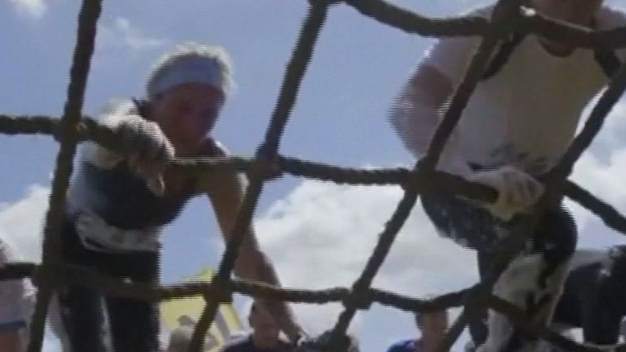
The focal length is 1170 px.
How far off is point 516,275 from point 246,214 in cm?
50

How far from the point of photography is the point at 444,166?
1.81 m

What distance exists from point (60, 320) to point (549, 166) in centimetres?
91

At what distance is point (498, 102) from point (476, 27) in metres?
0.58

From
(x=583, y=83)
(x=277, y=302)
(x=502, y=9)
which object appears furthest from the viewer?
(x=583, y=83)

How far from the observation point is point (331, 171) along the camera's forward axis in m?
1.34

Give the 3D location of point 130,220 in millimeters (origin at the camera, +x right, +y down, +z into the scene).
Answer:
(-332, 80, 2113)

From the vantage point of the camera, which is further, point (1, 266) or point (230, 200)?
point (230, 200)

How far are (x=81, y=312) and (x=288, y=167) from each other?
0.87 metres

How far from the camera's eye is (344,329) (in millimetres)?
1572

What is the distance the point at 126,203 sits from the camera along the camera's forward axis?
2095 mm

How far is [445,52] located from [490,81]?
8 cm

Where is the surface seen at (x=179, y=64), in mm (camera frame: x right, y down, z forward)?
(-235, -195, 2064)

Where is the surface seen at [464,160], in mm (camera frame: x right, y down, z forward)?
(226, -22, 1797)

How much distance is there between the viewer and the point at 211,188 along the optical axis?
215 cm

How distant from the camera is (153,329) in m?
2.30

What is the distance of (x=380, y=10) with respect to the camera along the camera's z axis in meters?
1.22

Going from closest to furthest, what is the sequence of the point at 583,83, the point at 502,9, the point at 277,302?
the point at 502,9, the point at 277,302, the point at 583,83

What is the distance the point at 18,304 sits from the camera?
2164 mm

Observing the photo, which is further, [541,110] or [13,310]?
[13,310]

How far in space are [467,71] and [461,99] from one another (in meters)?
0.03

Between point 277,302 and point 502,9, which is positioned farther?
point 277,302

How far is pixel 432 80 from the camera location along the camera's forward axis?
177 cm
